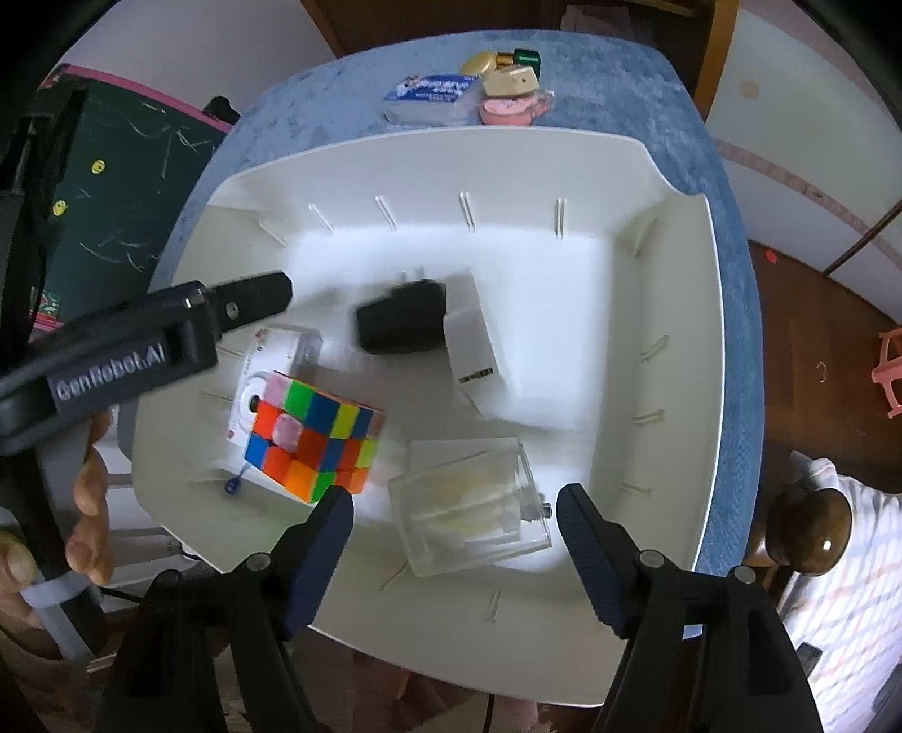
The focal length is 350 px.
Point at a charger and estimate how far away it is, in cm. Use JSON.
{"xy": [400, 324], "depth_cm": 18.9}
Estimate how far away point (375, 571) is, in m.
0.18
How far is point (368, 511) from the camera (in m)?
0.20
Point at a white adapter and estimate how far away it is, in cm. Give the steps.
Position in the image: (480, 344)
Edge pixels: (444, 333), (485, 323)
Size in pixels = √((485 - 444)² + (333 - 323)²) = 42 px
Actual size ≈ 1.8 cm
Distance from the camera = focal length × actual size / size in pixels = 350 × 1.8 / 42 = 15.0 cm
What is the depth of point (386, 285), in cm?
22.4
